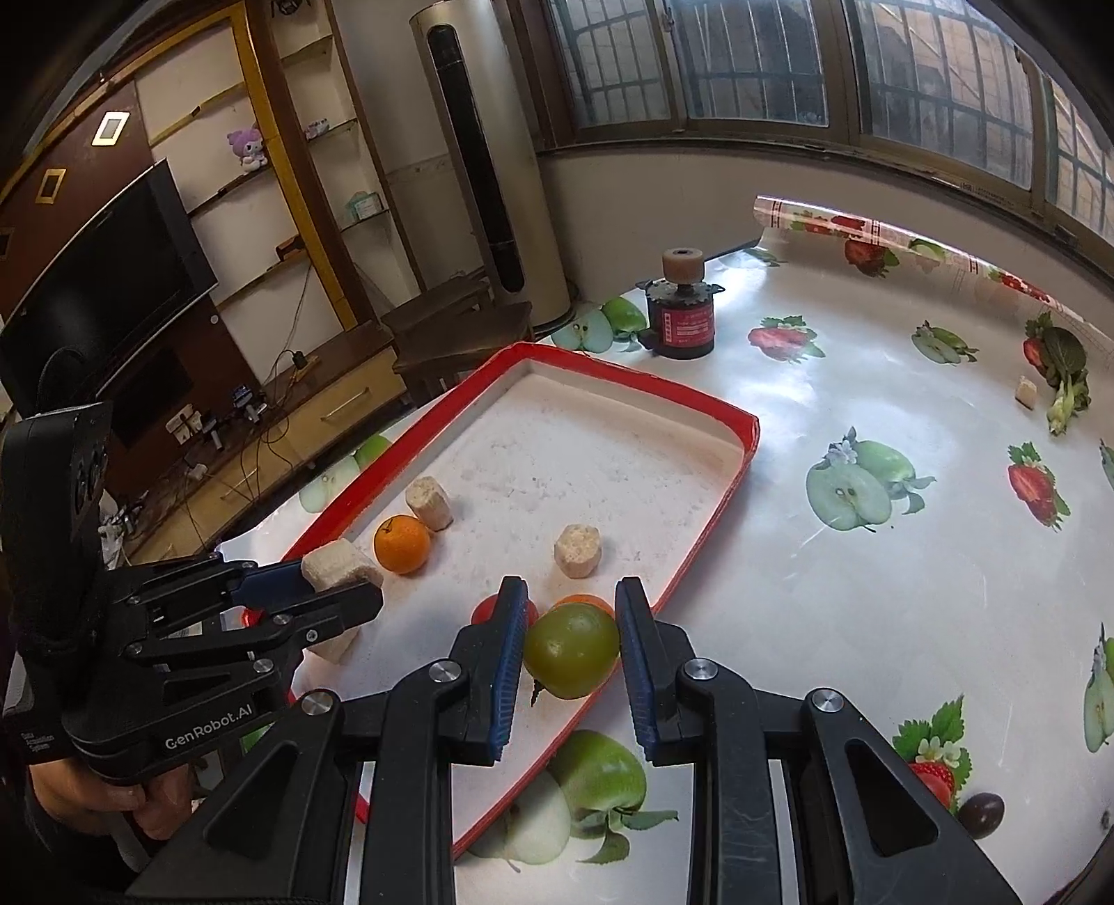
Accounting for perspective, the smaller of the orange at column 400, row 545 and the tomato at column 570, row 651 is the tomato.
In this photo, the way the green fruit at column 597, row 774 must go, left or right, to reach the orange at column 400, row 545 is left.
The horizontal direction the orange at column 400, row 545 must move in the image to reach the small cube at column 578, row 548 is right.
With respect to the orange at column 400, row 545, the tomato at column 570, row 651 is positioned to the right in the frame.
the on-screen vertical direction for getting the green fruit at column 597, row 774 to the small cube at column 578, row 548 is up
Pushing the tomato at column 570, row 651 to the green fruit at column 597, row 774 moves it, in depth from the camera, farther
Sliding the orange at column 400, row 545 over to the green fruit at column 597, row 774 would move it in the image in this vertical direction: down.
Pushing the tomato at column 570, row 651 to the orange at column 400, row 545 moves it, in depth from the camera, farther
